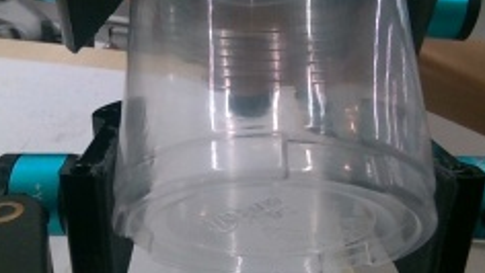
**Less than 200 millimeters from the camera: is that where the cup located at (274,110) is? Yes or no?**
Yes

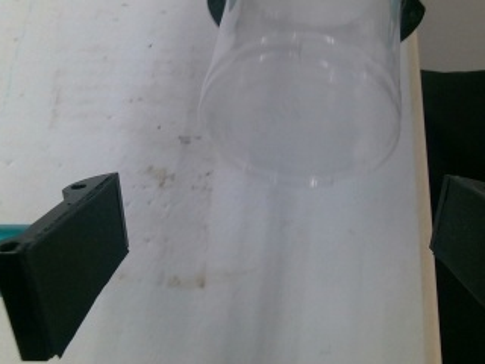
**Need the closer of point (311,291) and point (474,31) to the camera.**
Point (311,291)

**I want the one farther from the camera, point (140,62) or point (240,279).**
Point (140,62)

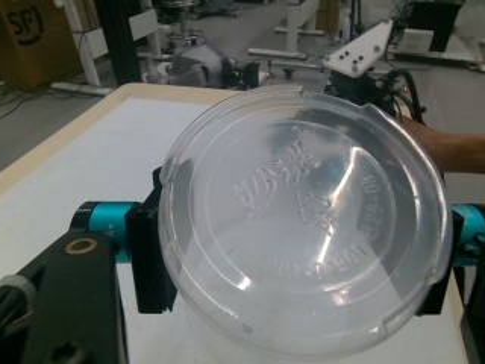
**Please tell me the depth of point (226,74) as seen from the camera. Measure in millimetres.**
~2014 millimeters

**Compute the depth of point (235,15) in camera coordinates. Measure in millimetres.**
~3931 millimeters

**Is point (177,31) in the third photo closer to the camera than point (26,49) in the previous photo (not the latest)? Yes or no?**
No

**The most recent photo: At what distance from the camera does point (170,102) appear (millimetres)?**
~612 millimeters

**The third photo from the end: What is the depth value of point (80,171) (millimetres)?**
~81 millimeters

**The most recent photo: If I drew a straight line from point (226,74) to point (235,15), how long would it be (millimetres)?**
~2337 millimeters

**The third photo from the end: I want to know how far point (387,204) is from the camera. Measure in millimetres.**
~75 millimeters

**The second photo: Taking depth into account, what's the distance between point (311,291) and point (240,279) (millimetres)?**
~47 millimeters

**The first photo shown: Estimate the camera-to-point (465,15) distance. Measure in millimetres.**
~137 millimeters

